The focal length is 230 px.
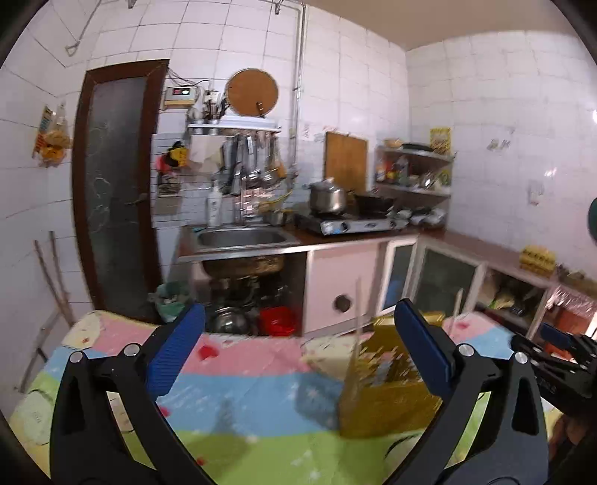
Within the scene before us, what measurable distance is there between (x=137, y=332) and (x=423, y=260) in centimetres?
168.3

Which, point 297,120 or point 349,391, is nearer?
point 349,391

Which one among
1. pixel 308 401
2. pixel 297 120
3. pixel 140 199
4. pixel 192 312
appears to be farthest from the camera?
pixel 297 120

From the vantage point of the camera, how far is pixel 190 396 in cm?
26.6

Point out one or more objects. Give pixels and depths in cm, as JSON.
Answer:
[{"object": "yellow holder", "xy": [388, 384], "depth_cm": 19.4}, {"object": "patterned cloth", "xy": [239, 396], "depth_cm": 28.6}]

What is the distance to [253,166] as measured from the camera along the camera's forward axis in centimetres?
138.1

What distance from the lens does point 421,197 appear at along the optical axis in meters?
2.02

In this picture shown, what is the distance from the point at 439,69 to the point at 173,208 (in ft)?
8.80

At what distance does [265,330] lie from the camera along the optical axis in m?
1.26

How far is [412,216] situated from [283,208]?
120.6cm

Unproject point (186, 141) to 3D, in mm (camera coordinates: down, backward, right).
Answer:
(-583, -1193, -675)

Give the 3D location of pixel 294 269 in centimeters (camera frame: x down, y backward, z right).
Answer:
(17.8, -128.1, -1.9)

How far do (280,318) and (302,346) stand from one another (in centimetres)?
95.8

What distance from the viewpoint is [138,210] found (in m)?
1.20

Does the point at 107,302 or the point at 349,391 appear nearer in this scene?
the point at 349,391

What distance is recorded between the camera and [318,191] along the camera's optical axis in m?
1.34

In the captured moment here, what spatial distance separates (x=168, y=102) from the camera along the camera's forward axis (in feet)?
3.51

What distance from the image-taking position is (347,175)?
1.79 metres
